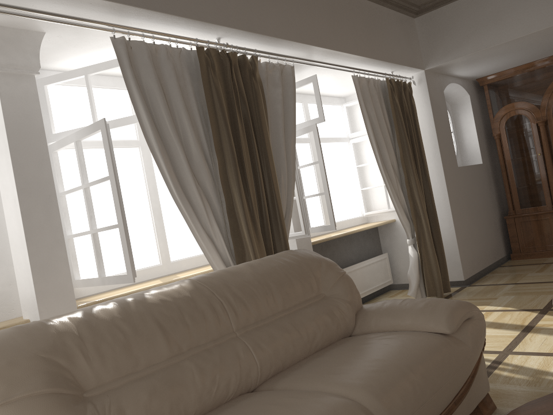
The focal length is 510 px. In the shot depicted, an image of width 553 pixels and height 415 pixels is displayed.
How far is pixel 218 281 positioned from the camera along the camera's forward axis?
2199mm

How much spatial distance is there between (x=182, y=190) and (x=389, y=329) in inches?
54.1

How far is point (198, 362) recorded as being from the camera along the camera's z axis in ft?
6.04

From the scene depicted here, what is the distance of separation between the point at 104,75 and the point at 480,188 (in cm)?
444

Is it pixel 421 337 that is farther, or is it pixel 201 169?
pixel 201 169

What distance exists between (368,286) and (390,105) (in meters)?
1.88

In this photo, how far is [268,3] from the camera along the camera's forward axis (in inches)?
138

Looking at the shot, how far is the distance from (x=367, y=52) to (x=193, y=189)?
7.62 ft

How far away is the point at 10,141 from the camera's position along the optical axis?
262 cm

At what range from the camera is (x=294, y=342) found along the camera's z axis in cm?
217

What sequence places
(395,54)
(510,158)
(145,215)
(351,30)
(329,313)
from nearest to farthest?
(329,313) < (145,215) < (351,30) < (395,54) < (510,158)

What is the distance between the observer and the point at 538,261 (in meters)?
5.89

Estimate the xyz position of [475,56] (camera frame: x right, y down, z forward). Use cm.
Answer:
(202, -153, 515)

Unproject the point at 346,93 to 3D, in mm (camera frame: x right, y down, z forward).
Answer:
(797, -1293, 5781)

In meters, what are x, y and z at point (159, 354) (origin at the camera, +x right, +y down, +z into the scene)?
(-0.41, 0.51, 1.79)

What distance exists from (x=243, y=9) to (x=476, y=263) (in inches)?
151

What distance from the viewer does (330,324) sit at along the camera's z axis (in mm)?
2366

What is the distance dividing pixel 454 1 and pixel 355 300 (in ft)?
12.4

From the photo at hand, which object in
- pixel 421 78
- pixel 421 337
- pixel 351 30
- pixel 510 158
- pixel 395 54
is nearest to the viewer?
pixel 421 337

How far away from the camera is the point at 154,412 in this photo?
1625 mm

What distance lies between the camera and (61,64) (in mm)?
3287

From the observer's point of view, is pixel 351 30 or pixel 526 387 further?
pixel 351 30

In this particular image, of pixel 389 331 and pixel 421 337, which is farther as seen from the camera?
pixel 389 331
